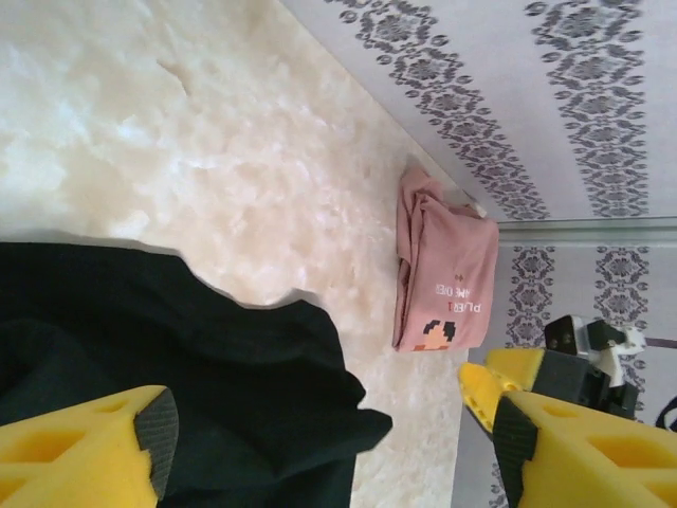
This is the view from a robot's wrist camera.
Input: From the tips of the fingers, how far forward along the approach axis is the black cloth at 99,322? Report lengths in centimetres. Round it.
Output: It's 12 centimetres.
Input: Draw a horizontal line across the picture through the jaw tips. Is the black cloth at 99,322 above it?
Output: Yes.
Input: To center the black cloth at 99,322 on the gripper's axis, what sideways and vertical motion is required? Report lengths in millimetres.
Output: You'd move 129 millimetres to the left and 60 millimetres down.
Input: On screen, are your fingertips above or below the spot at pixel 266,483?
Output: The fingertips appear above the spot at pixel 266,483 in the picture.
